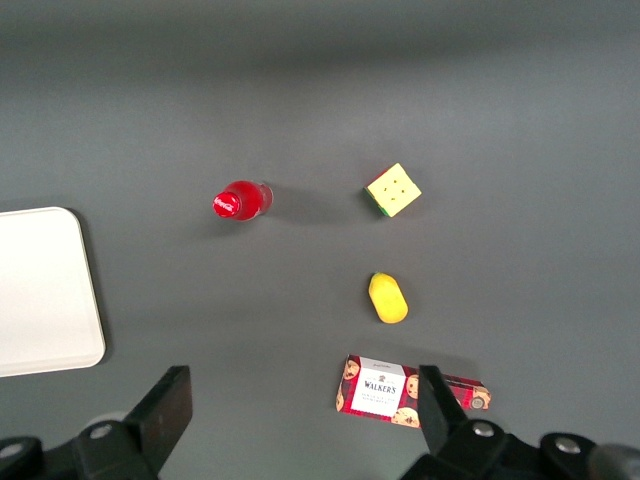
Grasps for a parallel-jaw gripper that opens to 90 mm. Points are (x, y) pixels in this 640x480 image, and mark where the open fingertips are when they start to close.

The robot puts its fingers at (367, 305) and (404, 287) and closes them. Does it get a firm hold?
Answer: Yes

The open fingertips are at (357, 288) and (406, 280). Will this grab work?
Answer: Yes

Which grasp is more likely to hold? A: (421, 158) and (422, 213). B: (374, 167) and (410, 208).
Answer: B

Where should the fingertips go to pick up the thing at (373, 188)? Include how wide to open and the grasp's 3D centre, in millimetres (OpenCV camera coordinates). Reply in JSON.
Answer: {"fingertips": [[369, 207], [410, 174]], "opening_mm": 79, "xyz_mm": [100, -76, 590]}

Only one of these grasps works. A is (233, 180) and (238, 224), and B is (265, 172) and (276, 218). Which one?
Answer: A

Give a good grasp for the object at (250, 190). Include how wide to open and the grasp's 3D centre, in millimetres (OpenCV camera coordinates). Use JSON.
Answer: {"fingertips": [[234, 178], [244, 224]], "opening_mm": 56, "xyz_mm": [-102, -46, 461]}

